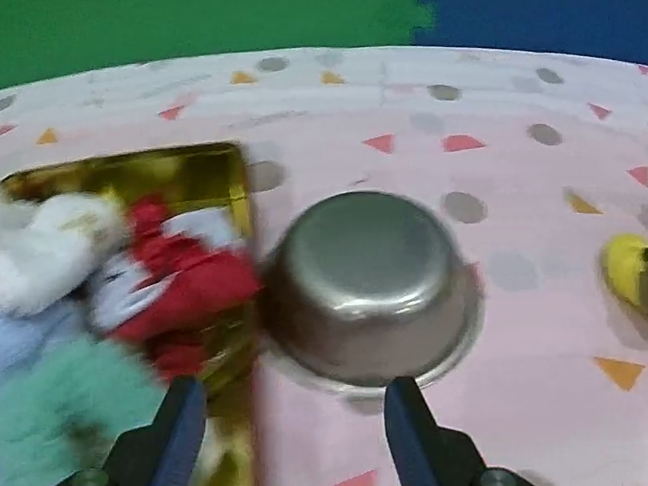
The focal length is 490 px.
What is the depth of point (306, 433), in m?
0.222
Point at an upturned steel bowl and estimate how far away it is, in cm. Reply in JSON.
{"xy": [370, 285], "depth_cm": 23.0}
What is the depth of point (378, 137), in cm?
37.9
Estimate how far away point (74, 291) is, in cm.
22.7
